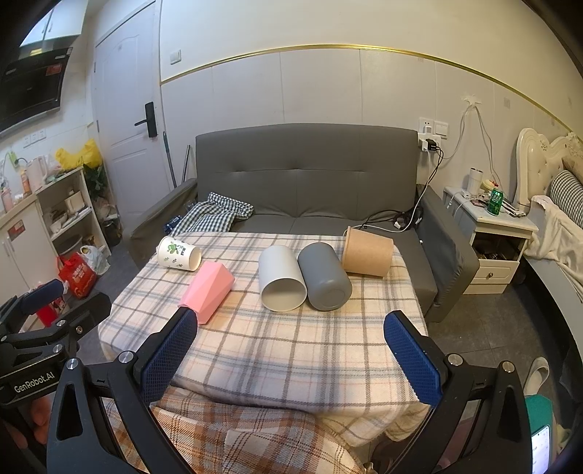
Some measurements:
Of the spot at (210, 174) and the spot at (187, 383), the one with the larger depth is the spot at (210, 174).
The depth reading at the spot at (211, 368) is 26.2 centimeters.
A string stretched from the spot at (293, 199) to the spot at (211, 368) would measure 92.1 centimeters.
